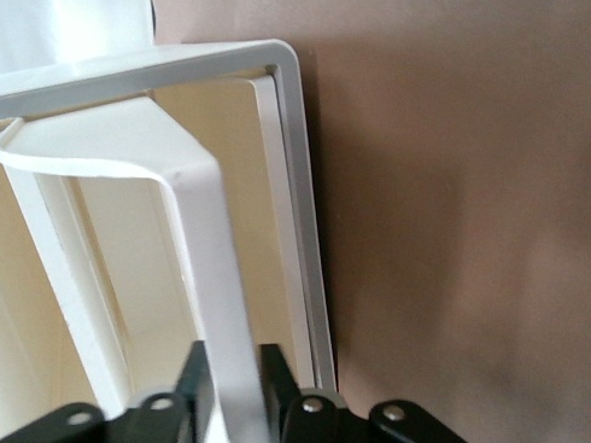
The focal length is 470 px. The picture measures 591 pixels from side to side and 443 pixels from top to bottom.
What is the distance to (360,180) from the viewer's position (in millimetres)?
253

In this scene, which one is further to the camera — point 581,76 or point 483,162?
point 483,162

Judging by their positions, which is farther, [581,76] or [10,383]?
[10,383]

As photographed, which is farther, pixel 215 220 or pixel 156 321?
pixel 156 321

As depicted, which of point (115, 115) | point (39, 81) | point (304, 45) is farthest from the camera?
point (304, 45)

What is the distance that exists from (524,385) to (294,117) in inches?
6.71

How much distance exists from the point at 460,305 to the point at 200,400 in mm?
121

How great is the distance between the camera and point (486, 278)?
186 millimetres

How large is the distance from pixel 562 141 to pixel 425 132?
6.1cm

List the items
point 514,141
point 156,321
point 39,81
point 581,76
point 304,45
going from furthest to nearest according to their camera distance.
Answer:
point 156,321 > point 304,45 > point 39,81 > point 514,141 > point 581,76

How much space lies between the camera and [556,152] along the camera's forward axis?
0.146 m

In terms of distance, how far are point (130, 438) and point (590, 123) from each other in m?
0.144

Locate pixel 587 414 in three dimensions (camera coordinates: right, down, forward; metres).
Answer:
(0.095, 0.063, 0.159)

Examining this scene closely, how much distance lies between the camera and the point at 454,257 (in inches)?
7.89

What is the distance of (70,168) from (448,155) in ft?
0.453

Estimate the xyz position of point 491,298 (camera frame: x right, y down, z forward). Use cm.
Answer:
(7.6, 3.0, 18.6)

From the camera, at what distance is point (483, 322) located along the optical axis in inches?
7.62

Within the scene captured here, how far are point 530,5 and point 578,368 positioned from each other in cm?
11.6

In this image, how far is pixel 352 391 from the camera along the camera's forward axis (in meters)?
0.331

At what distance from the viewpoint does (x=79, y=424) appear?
4.16 inches

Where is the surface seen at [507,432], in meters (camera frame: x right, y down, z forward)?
(0.086, 0.086, 0.197)

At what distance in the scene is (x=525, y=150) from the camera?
15.5cm

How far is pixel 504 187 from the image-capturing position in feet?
0.547
